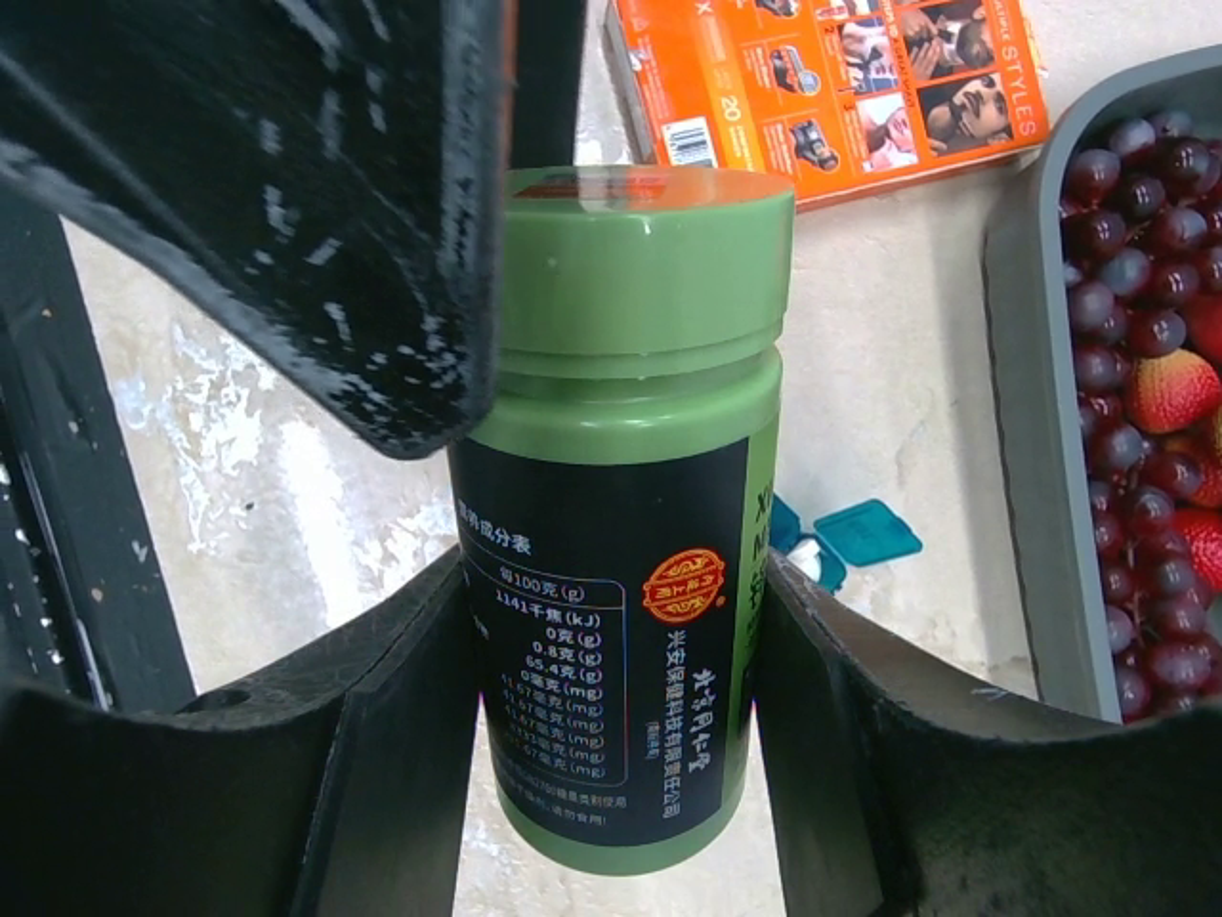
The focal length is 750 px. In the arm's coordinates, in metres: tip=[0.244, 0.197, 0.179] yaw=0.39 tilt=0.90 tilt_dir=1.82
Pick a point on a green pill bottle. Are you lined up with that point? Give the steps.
Green pill bottle: pixel (613, 482)
Where the gripper would land if lowered vertically: (619, 560)
Gap right in the picture ~ -0.011 m
Gap up in the picture ~ 0.016 m
Picture right, in the arm's axes = (cos(yaw), sin(yaw)) = (cos(0.39), sin(0.39)) = (0.925, 0.380)
Picture up, in the arm's axes = (-sin(yaw), cos(yaw)) = (-0.380, 0.925)
Move = gap right * picture right + gap up * picture up = -0.011 * (0.925, 0.380) + 0.016 * (-0.380, 0.925) = (-0.016, 0.011) m
New position = tip + move = (0.244, 0.197) + (-0.016, 0.011) = (0.228, 0.208) m
Length of the move = sqrt((-0.016)**2 + 0.011**2) = 0.019 m
Lined up (within 0.02 m)? 0.019 < 0.02, so yes
